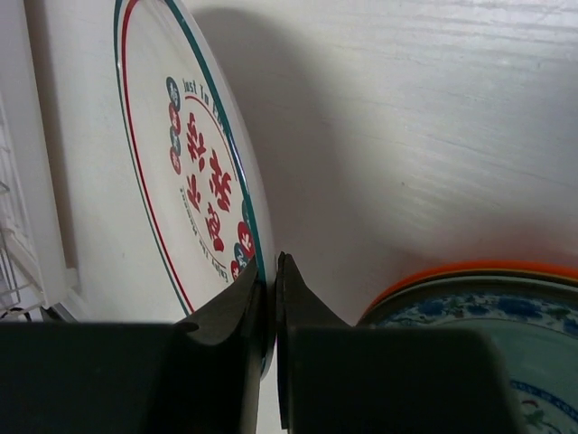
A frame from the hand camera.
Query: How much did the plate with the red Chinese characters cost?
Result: I can't tell from the photo what that plate cost.
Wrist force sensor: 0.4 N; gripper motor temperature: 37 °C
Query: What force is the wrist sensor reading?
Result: The wrist force sensor reads 0.4 N.
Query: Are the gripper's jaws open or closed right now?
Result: The gripper is closed on the rim of a white plate.
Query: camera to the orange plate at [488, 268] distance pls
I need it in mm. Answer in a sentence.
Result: The image puts the orange plate at [488, 268] at a depth of 117 mm.
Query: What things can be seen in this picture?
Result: There is a white plate with red and green rim lines and red characters, a blue-green patterned dish with an orange rim, dark gripper jaws, a pale surface, and part of a white rack-like object at the left edge.
